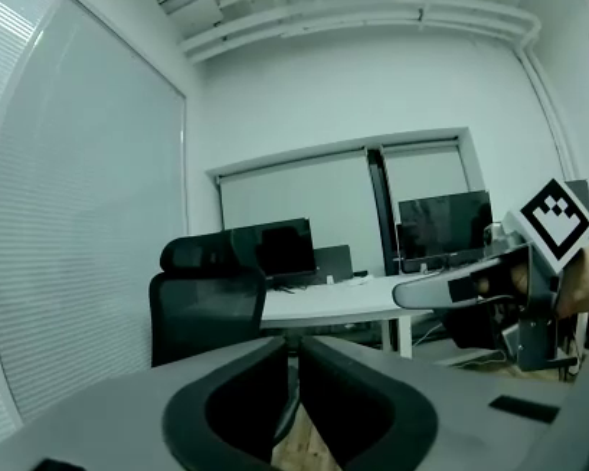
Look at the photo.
**Estimate, in the real 3D scene, the distance from the spot at pixel column 454, row 100 to the spot at pixel column 228, row 78.**
I get 2.19 m.

**how far away is the spot at pixel column 212, row 211 from the camera in this shot**
The spot at pixel column 212, row 211 sits about 1.86 m away.

**Is the spot at pixel column 344, row 55 more distant from the camera than 0.9 m? Return a boolean.**
True

**Range to the spot at pixel column 205, row 136?**
I'd estimate 1.88 m.

**Range to the spot at pixel column 454, row 100?**
The depth is 1.51 m.

**depth from camera for the spot at pixel column 228, row 78**
Its depth is about 1.90 m.

**I want to know how far the spot at pixel column 90, row 239 is from the camera.**
The camera is 0.76 m from the spot at pixel column 90, row 239.

**Estimate the distance from the camera to the spot at pixel column 431, row 208.**
1.27 m.

